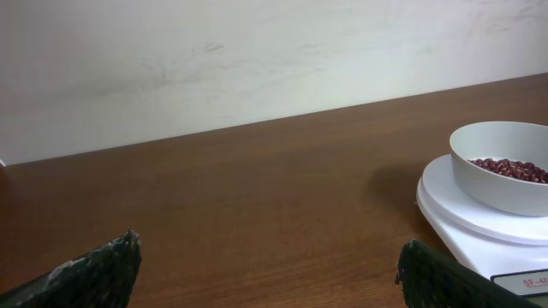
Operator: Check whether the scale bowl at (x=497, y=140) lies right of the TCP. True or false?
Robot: True.
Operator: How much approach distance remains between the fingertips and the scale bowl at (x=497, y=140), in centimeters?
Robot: 22.1
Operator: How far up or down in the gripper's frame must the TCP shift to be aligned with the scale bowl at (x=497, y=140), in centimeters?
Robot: down 5.3
